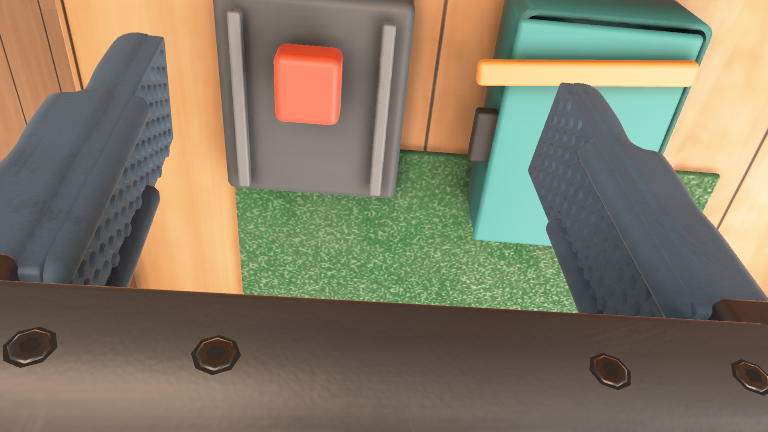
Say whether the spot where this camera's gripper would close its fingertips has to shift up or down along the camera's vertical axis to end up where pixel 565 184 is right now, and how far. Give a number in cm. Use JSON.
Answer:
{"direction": "down", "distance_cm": 1.9}

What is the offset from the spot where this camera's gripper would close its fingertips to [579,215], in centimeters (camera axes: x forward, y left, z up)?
(-1.9, -4.8, -2.7)

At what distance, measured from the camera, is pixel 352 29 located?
1.164 ft

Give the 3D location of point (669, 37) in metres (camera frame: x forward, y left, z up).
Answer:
(0.323, -0.155, 0.097)

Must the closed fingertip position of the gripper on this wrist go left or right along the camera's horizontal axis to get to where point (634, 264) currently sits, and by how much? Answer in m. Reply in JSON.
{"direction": "right", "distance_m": 0.051}

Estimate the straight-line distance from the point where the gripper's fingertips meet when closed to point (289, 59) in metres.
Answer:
0.196

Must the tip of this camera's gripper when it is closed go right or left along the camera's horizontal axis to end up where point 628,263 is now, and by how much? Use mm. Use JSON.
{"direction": "right", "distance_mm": 51}

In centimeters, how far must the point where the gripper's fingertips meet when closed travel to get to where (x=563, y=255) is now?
6.0

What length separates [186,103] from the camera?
412 millimetres

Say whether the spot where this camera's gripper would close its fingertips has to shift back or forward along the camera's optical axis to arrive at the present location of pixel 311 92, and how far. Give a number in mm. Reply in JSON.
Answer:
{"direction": "forward", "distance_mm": 190}

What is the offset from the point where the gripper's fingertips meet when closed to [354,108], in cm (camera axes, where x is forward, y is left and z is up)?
(23.4, 1.4, 4.3)

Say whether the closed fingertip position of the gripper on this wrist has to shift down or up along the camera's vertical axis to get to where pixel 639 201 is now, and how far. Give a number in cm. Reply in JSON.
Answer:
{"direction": "down", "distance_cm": 2.4}

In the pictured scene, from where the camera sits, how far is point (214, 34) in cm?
38.4

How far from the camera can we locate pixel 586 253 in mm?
127

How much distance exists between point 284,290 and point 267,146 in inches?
6.04

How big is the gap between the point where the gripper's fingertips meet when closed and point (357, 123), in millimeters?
243

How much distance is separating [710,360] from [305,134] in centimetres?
34.6

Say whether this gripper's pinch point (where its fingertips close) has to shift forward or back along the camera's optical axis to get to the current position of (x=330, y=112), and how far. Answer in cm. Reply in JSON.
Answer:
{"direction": "forward", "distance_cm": 19.7}

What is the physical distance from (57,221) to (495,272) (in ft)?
1.425

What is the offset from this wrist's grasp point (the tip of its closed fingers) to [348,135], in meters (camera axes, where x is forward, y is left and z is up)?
(0.246, 0.019, 0.027)
